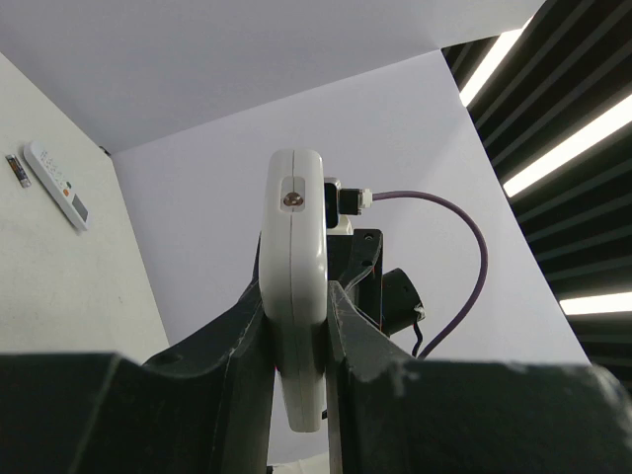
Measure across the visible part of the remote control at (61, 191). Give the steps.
True span ≈ 14.0 cm
Edge pixels: (27, 144), (87, 226)
Span in the image = √((87 - 27)² + (226 - 144)²) = 102 px
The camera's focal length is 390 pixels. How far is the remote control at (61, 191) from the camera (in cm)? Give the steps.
Distance = focal length · true span / span in the image = 390 · 14.0 / 102 = 53.5 cm
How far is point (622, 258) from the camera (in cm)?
210.1
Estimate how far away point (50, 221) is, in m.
0.54
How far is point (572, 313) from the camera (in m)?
2.44
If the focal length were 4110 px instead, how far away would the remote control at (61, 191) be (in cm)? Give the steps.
Distance = focal length · true span / span in the image = 4110 · 14.0 / 102 = 564.1 cm
